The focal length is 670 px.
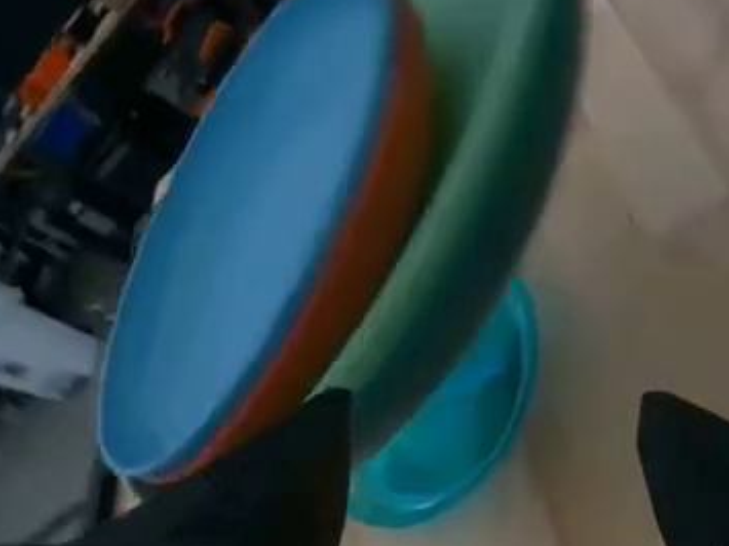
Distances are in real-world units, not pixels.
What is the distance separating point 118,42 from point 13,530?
215.6 cm

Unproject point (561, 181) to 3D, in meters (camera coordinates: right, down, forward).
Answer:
(0.111, -0.051, 0.366)

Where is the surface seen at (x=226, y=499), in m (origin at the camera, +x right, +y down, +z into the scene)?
(-0.014, 0.023, 0.068)

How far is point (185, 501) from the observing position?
6.8 cm

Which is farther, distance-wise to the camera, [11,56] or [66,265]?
[66,265]

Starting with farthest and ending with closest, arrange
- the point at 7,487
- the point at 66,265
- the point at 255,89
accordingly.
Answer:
the point at 66,265, the point at 7,487, the point at 255,89

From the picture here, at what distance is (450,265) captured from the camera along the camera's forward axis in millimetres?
133

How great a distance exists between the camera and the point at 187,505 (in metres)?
0.07

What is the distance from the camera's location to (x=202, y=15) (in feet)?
9.12

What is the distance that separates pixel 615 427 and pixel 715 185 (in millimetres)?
122

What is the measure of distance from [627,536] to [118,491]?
1.539 feet

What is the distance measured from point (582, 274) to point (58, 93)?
290.9 cm

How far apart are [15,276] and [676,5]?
4.18 m

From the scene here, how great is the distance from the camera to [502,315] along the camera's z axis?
0.35 metres

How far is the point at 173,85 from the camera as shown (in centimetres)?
313.2

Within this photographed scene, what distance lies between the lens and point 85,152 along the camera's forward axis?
3139 millimetres

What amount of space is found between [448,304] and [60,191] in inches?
124.83

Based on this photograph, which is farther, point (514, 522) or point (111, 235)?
point (111, 235)

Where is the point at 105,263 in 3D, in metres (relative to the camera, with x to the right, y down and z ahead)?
(-1.403, -0.044, 3.867)

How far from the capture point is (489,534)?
29.3cm

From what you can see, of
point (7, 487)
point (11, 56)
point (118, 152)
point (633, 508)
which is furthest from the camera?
point (11, 56)

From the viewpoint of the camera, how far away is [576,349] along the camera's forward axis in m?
0.31
